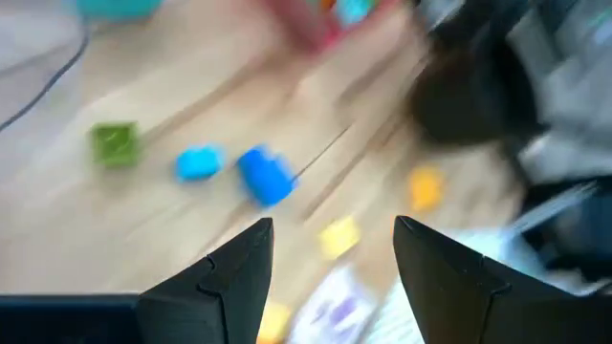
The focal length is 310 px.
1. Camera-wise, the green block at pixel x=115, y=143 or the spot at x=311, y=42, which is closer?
green block at pixel x=115, y=143
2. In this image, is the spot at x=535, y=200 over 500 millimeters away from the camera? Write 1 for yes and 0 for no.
1
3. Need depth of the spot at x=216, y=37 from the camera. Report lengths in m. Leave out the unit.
0.34
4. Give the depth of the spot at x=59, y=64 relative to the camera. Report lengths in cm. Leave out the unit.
26
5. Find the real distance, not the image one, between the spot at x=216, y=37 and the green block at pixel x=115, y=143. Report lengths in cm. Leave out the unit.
16
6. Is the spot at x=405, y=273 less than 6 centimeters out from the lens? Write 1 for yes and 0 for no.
0
